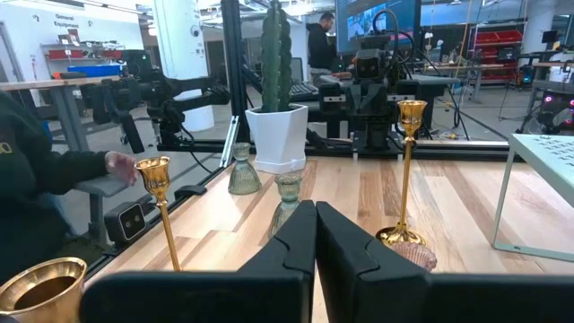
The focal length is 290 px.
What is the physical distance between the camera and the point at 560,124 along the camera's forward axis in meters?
2.982

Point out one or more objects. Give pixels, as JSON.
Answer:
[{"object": "pink holder", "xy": [414, 256]}]

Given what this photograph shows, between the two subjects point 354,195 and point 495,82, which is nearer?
point 354,195

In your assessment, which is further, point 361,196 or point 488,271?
point 361,196

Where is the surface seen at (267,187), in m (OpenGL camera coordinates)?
(-0.042, -0.049, -0.609)

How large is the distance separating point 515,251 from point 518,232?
0.176 ft

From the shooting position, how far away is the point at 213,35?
413.7 centimetres

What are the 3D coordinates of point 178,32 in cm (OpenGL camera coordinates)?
(-136.2, 161.8, -361.0)

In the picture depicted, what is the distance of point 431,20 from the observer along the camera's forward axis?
13.713 ft

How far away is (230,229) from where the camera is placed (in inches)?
18.10

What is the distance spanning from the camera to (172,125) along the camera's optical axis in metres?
0.866

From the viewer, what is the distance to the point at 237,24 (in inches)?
29.38

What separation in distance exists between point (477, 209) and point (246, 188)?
1.345 ft

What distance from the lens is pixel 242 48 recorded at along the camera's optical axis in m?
0.763

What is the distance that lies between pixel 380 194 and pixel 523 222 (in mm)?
216

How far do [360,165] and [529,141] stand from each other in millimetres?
399

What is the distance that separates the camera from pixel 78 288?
0.268m

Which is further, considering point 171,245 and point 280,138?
point 280,138
